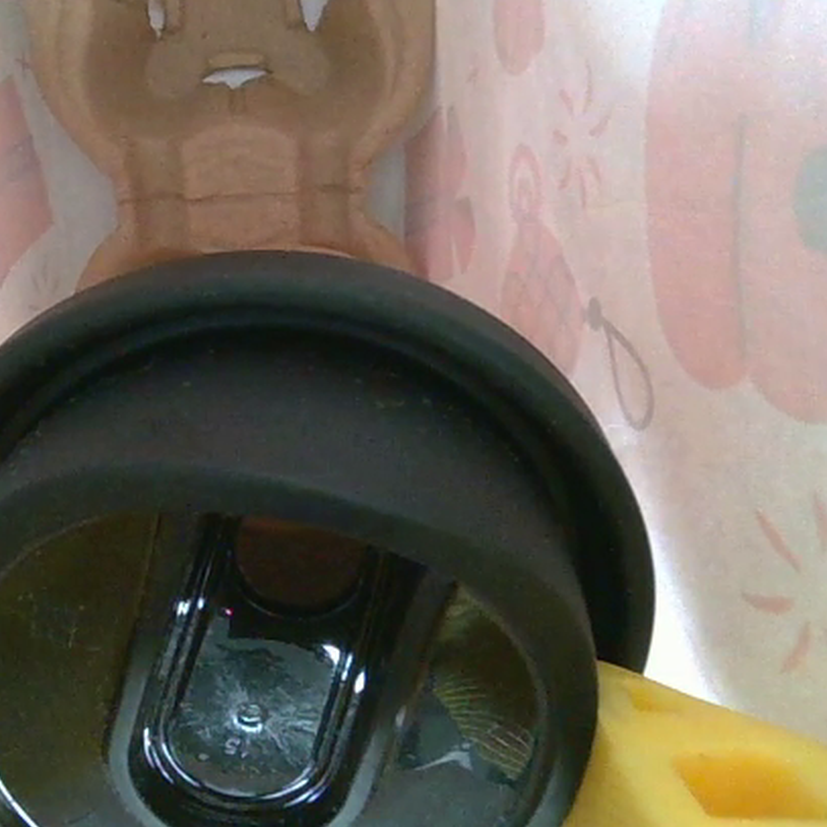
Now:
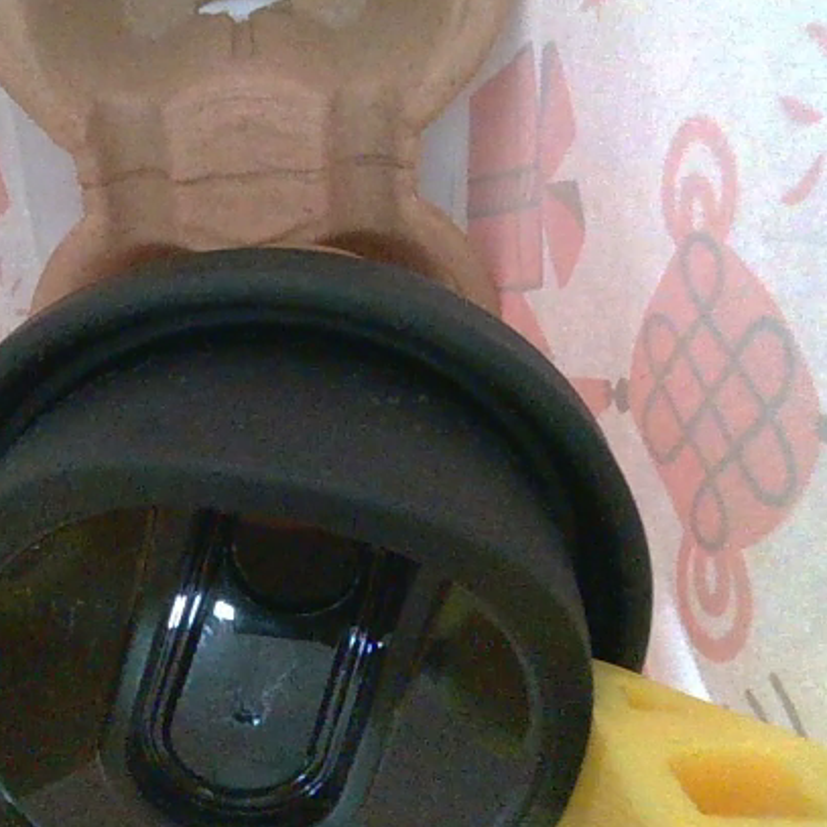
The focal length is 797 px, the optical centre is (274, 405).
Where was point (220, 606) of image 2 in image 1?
moved
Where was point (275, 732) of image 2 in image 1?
moved
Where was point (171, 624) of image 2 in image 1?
moved
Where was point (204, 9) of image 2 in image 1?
[207, 79]
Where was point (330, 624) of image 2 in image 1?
moved
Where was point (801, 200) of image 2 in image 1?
[565, 187]
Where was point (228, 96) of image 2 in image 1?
[227, 139]
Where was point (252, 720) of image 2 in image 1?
moved
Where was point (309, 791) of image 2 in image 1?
moved
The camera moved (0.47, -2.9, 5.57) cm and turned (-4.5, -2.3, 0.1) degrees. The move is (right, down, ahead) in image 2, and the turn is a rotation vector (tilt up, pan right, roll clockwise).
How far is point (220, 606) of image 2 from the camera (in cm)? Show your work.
Match in image 1: it moved, so can't triangulate
Depth ~ 7.8 cm
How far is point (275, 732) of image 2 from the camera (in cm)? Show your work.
Match in image 1: it moved, so can't triangulate
Depth ~ 8.2 cm
